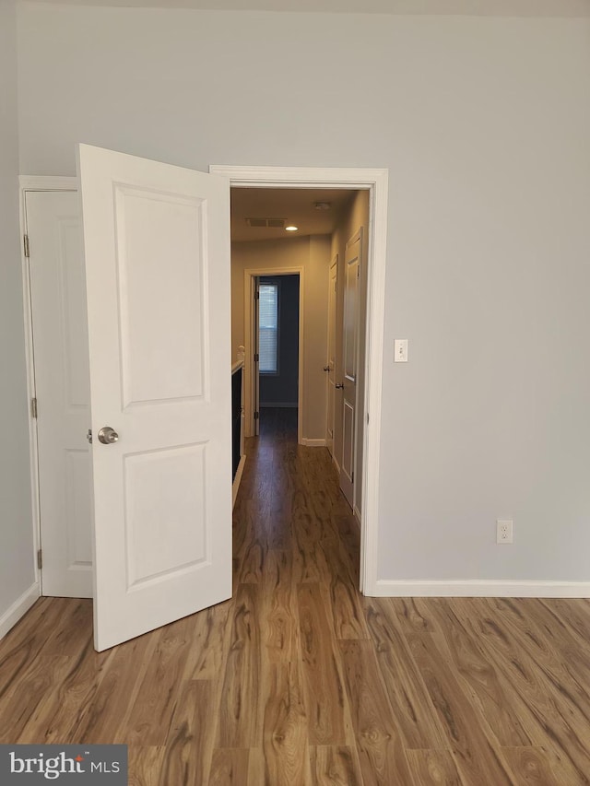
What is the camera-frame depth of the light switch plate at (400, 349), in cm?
254.1
